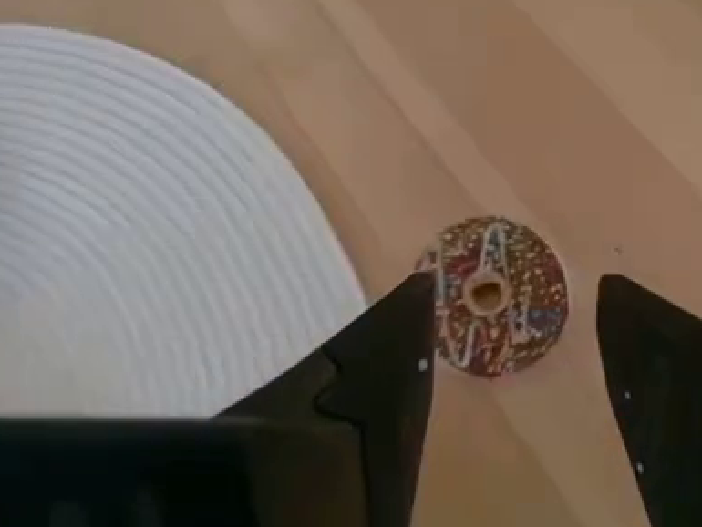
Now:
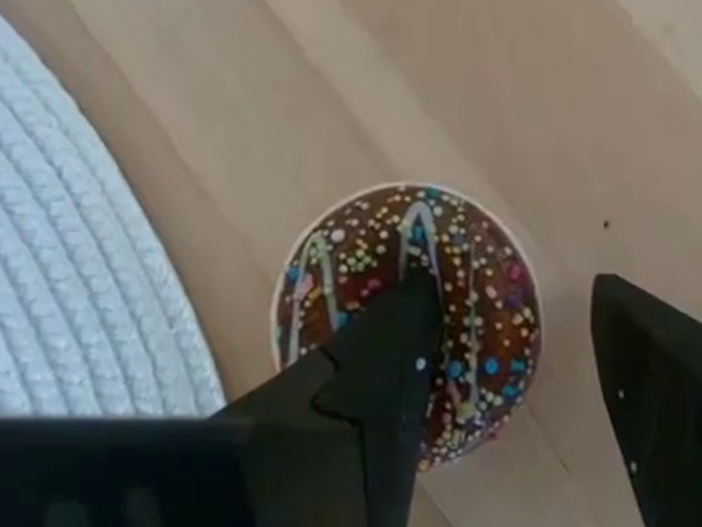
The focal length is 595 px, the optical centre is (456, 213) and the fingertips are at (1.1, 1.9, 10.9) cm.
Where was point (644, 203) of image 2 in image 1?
[641, 235]
